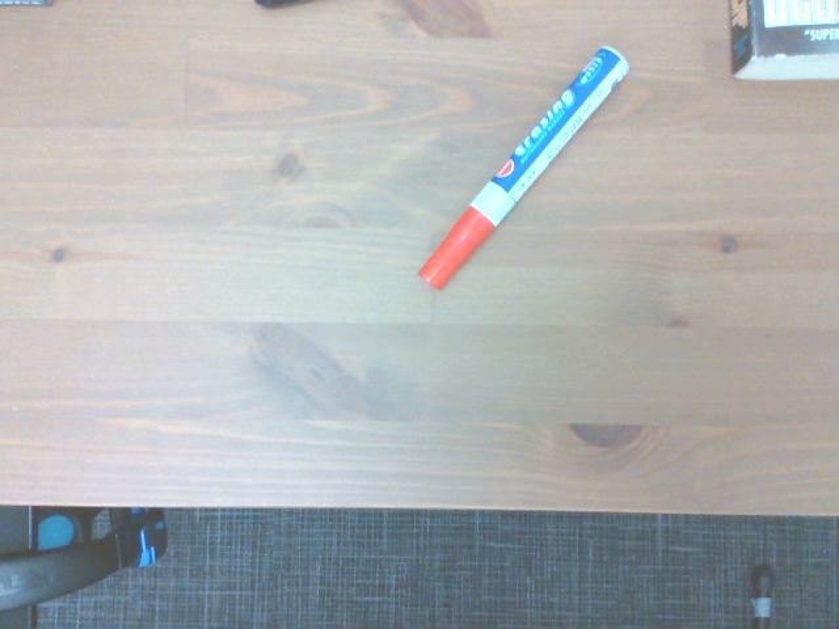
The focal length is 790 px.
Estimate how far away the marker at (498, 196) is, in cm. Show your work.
Real span ≈ 13.2 cm
Edge pixels: (426, 283), (619, 54)
Span in pixels = √((619 − 426)² + (283 − 54)²) = 299 px
Depth = focal length × real span ÷ span in pixels = 790 × 13.2 ÷ 299 = 34.9 cm
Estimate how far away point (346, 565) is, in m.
1.053
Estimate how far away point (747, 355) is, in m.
0.366
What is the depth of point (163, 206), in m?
0.373
